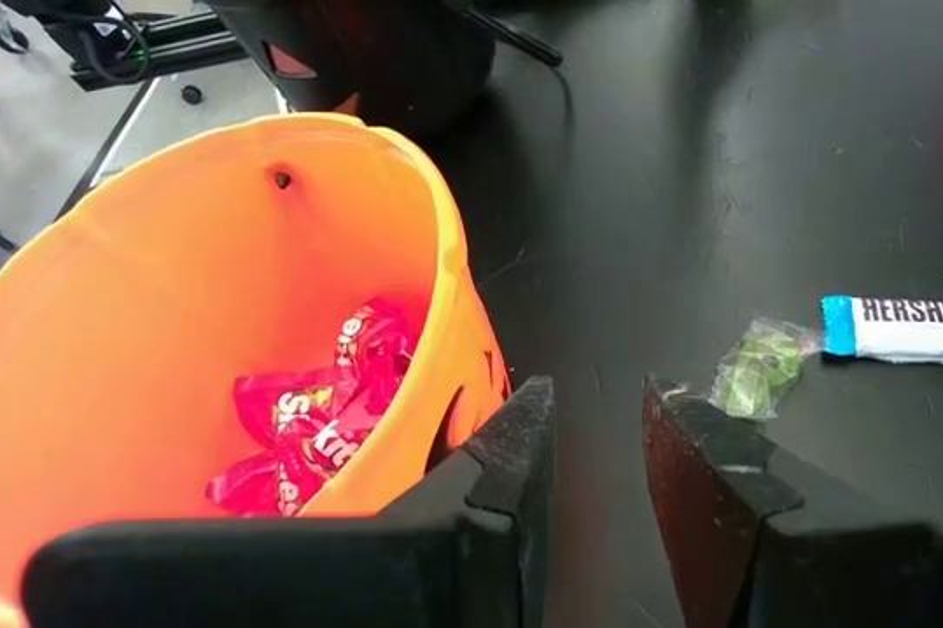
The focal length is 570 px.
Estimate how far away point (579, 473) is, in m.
0.25
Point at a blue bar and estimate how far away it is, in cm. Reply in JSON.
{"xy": [938, 329], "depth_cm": 24.6}
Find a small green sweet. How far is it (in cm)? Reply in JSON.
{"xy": [760, 369], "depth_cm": 25.1}
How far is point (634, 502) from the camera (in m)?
0.24
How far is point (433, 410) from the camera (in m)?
0.15
